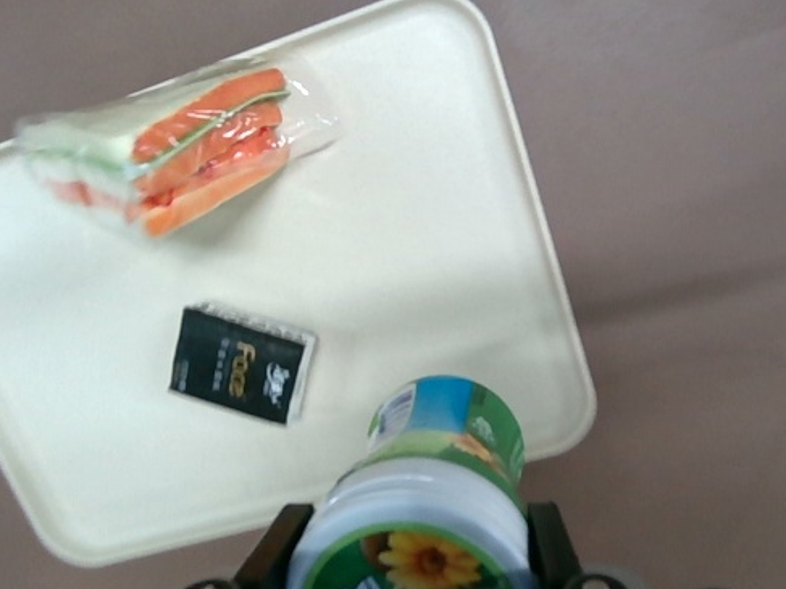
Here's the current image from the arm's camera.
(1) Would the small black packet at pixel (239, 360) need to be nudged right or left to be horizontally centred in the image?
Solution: Right
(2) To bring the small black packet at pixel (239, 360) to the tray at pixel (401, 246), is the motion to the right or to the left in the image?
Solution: Right
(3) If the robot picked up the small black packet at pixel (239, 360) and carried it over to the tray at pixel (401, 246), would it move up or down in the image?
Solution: Up
